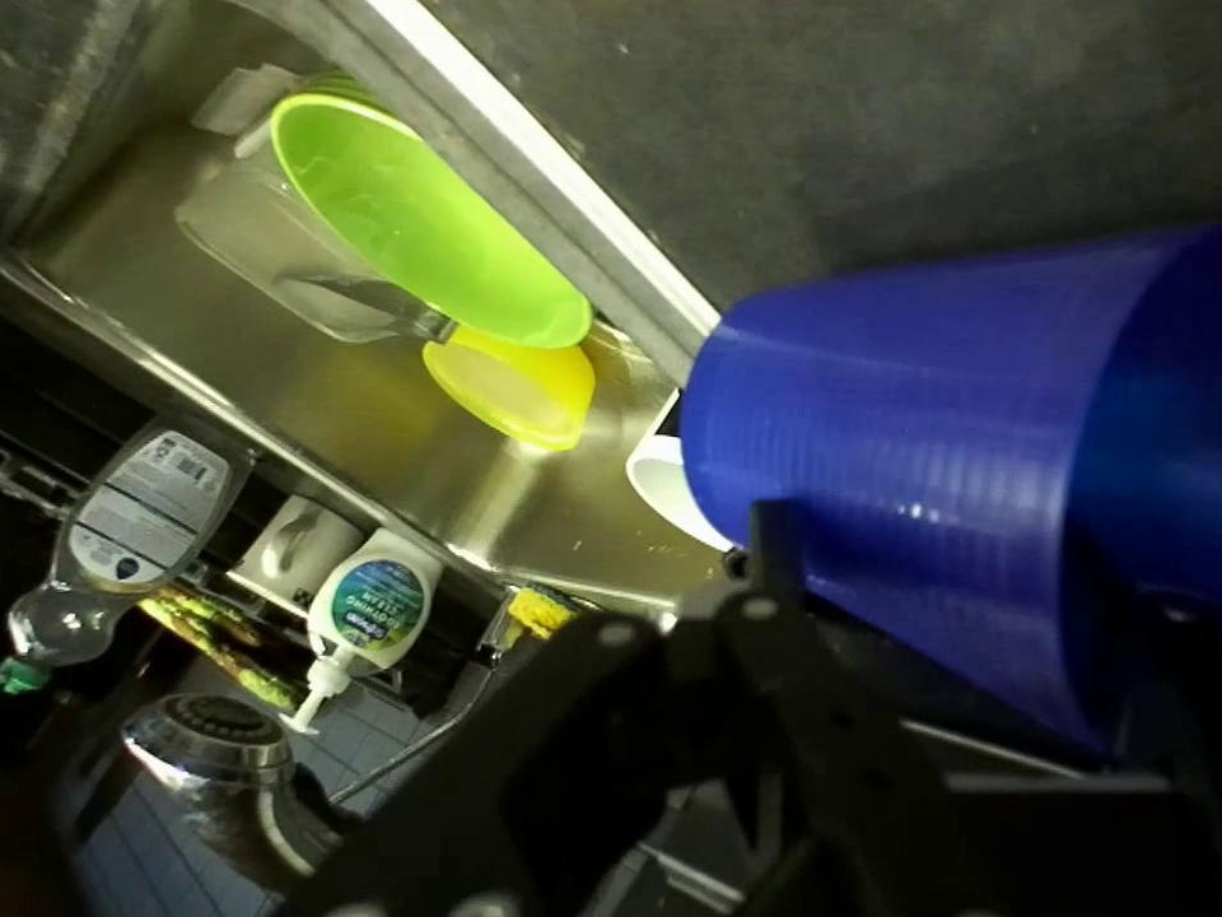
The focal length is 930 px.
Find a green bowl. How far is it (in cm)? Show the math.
Location: (379, 186)
Endpoints: (286, 98), (545, 346)
Size in pixels = √((545 - 286)² + (346 - 98)²) = 359 px
True size ≈ 13.9 cm
Depth = focal length · true size / size in pixels = 930 · 13.9 / 359 = 36.0 cm
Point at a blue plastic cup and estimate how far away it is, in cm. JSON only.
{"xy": [984, 405], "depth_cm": 13.1}
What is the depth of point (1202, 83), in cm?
13.5
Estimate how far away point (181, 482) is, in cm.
72.7
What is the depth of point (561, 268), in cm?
26.6
